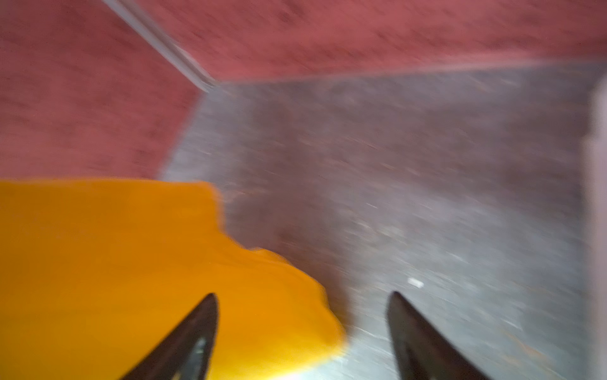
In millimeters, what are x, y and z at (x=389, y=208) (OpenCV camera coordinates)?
(121, 29, 284)

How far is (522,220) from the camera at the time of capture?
0.218 m

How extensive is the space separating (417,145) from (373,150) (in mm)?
59

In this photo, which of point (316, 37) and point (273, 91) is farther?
point (273, 91)

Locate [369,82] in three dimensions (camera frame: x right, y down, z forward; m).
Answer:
(0.124, -0.170, 0.376)

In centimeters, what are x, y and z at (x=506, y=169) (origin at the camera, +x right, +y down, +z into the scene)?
(23.4, -1.6, 23.9)

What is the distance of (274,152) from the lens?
0.427 metres

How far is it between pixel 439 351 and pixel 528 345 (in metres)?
0.222

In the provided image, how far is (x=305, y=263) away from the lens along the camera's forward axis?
312 mm

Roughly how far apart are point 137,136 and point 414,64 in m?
0.696

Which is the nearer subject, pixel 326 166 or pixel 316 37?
pixel 326 166

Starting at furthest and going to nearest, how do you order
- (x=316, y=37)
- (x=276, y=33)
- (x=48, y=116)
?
(x=48, y=116) > (x=276, y=33) > (x=316, y=37)

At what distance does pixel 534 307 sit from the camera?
193mm

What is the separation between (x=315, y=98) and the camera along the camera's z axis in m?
0.425

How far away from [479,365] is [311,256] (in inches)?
7.78

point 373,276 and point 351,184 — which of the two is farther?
point 351,184

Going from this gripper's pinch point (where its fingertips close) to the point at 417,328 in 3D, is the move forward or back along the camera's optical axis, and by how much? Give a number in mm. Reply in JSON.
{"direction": "back", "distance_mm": 23}

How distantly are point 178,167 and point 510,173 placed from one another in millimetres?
669

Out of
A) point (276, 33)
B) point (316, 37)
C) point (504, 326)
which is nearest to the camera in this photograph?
point (504, 326)

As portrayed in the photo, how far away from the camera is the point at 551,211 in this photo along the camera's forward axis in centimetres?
21.0

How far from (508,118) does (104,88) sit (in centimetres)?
79.7

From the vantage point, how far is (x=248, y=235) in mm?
382

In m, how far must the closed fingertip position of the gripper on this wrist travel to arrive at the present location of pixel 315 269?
0.218

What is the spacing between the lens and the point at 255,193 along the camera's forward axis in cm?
41.0

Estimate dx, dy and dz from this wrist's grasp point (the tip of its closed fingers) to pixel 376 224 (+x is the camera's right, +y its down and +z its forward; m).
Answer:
(0.104, -0.002, 0.189)

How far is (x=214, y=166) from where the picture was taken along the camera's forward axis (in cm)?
50.5

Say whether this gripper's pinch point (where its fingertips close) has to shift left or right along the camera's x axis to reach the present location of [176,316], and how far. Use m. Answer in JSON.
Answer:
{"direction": "left", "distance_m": 0.097}
